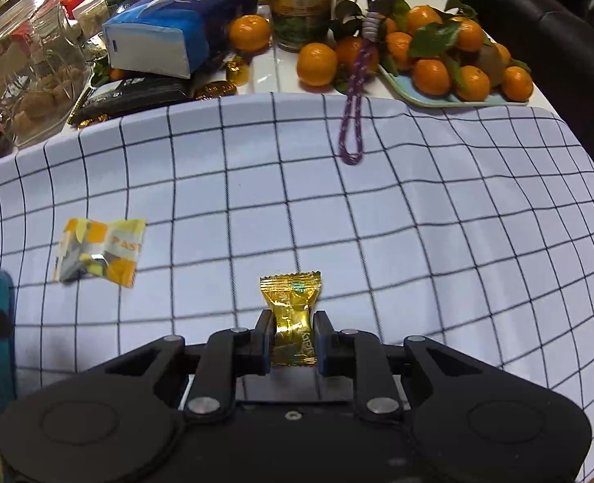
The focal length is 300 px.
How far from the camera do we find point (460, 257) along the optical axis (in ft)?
0.61

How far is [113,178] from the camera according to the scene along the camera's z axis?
21.3 cm

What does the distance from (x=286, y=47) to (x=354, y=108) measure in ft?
0.43

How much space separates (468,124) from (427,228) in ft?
0.45

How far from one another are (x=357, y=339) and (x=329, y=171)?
6.01 inches

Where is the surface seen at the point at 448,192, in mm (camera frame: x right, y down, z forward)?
(115, -38, 210)

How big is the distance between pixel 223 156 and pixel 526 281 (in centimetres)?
24.8

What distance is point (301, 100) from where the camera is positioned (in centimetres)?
22.3

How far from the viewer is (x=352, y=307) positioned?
176 mm

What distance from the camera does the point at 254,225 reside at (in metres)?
0.20

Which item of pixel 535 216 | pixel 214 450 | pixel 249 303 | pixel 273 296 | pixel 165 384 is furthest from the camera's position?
pixel 535 216

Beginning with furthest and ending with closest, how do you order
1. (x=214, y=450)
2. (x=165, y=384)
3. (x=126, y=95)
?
(x=126, y=95) → (x=165, y=384) → (x=214, y=450)

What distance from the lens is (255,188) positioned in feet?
0.70

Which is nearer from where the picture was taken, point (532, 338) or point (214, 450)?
point (214, 450)

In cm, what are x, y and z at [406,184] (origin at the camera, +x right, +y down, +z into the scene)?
(7.9, -4.2, 20.9)

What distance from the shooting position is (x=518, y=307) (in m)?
0.17

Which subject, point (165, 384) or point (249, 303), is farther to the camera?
point (249, 303)

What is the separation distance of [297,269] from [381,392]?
5.09 inches

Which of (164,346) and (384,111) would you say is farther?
(384,111)

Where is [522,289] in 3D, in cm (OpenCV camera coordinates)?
(16.4, 3.4, 17.5)

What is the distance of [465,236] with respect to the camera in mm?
194

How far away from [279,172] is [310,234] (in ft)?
0.18

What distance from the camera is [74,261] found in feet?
0.57
